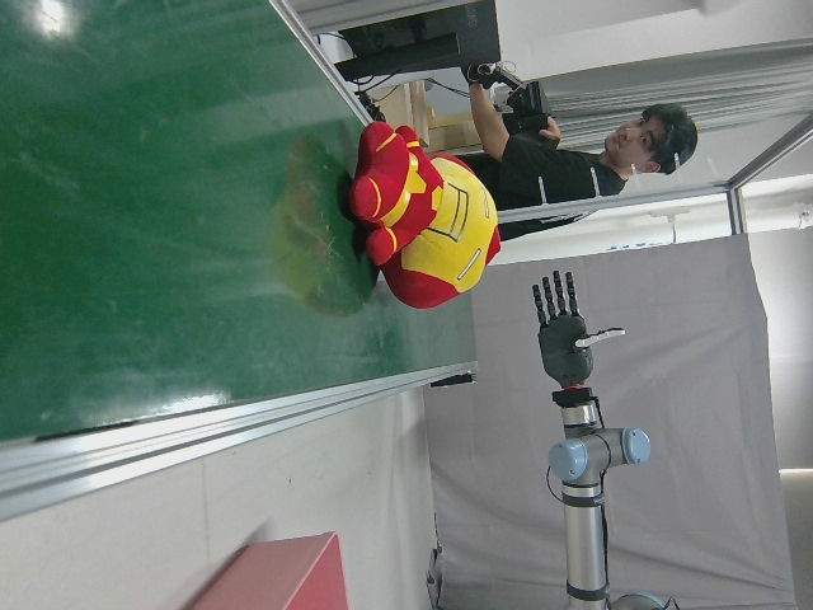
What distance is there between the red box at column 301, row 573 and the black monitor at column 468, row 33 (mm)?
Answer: 1022 mm
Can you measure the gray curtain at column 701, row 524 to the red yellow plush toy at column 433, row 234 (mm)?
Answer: They're about 1442 mm apart.
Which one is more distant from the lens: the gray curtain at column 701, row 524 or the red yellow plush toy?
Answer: That's the gray curtain.
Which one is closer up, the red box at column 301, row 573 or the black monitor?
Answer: The red box is closer to the camera.
